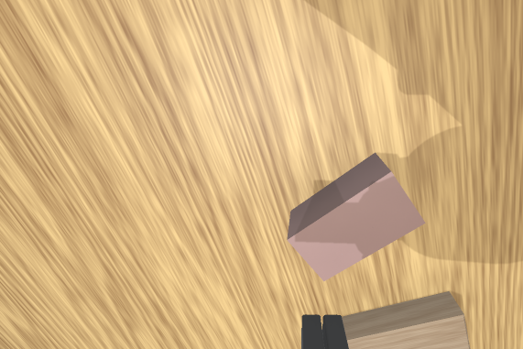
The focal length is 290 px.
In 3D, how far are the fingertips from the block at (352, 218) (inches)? 3.3
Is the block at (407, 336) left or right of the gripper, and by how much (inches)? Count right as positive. 3.1
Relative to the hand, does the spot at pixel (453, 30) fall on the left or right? right
